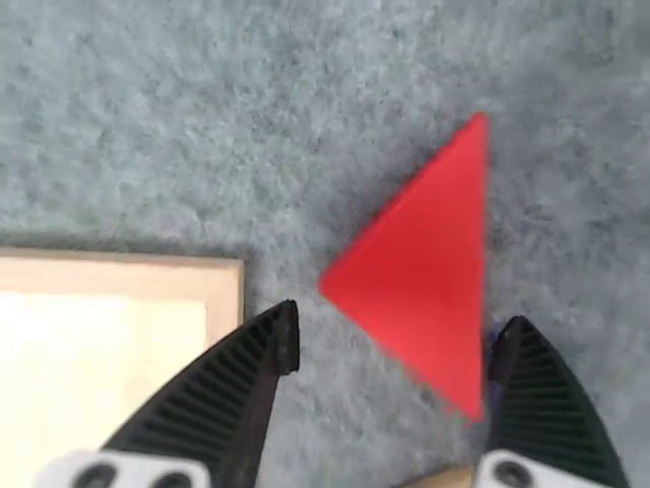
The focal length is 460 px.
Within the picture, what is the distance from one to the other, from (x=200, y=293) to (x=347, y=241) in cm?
4.6

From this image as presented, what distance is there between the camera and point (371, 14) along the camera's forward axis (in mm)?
126

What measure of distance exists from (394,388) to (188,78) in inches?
4.54

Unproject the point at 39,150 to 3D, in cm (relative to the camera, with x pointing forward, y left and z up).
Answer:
(13.0, 8.4, 2.7)

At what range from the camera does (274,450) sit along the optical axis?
0.158 m

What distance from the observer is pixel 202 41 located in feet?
0.412

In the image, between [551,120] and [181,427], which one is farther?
[551,120]

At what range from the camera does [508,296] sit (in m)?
0.148

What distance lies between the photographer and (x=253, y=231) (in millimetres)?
139

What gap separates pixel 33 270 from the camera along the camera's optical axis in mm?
127

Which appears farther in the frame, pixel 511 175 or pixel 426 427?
pixel 426 427

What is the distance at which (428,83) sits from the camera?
13.1 cm

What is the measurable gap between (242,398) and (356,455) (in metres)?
0.085

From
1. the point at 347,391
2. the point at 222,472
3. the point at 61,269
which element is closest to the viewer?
the point at 222,472

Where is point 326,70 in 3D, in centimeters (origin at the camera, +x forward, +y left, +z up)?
(12.9, 0.3, 4.9)

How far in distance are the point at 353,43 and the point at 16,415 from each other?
15.7 cm

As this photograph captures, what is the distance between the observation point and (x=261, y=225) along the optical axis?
0.138 m

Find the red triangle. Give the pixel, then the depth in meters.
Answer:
(427, 276), 0.138 meters
